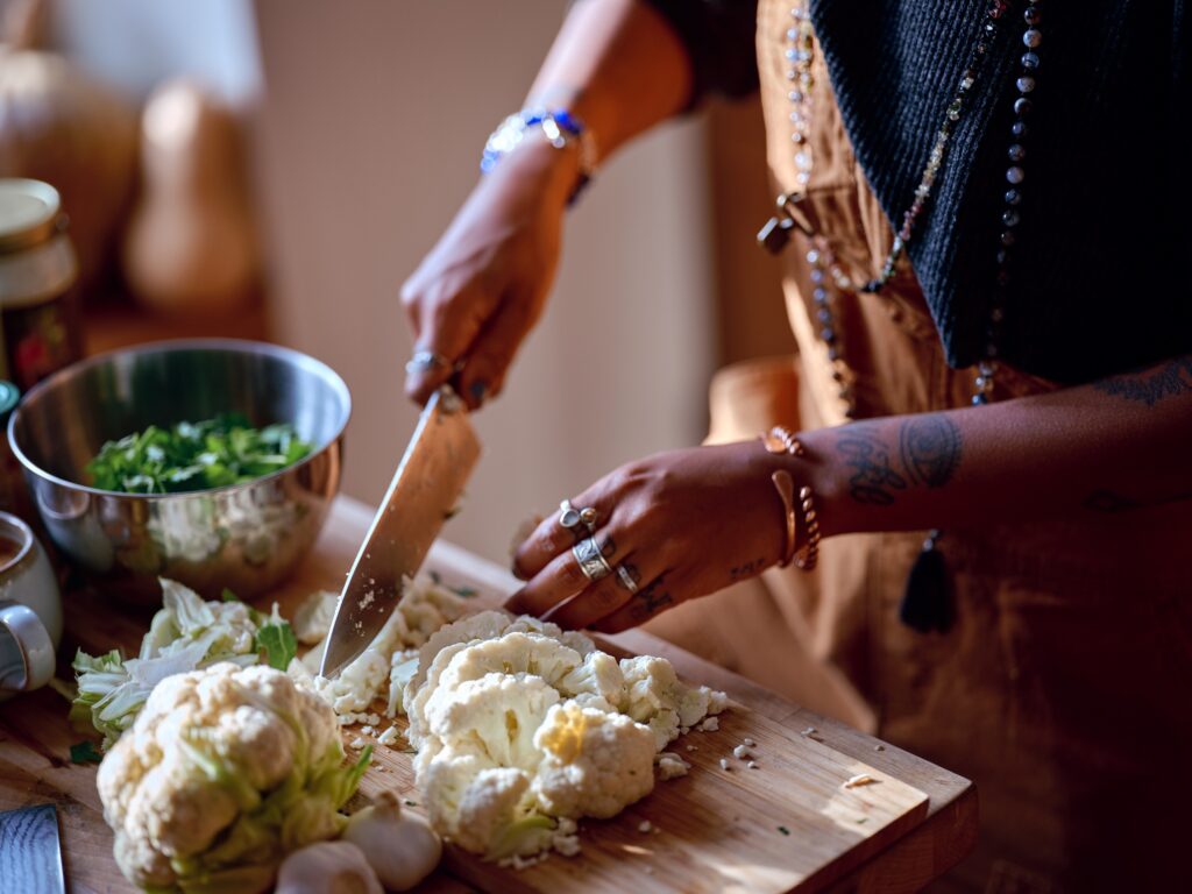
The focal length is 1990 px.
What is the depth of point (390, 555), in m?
0.98
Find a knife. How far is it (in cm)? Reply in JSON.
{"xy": [403, 526], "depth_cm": 99.5}
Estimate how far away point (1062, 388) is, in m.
0.98
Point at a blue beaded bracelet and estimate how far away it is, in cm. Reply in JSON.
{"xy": [553, 134], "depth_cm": 116.9}
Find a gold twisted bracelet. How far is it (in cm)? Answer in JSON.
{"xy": [792, 505], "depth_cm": 95.6}
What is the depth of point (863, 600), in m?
1.11
